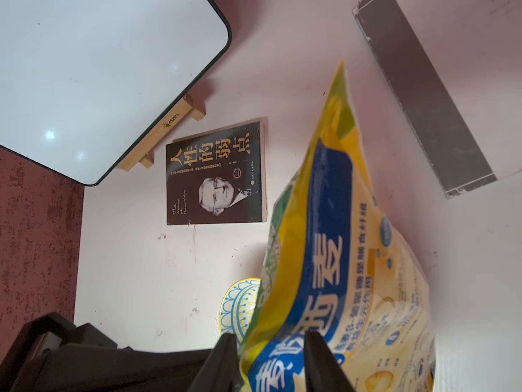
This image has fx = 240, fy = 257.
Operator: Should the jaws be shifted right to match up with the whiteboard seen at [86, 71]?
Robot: No
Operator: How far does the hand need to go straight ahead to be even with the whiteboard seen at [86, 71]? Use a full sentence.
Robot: In the gripper's forward direction, the gap from the tips to the whiteboard seen at [86, 71] measures 33.1 cm.
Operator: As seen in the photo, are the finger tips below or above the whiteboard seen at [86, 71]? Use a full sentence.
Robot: The finger tips appear below the whiteboard seen at [86, 71] in the photo.
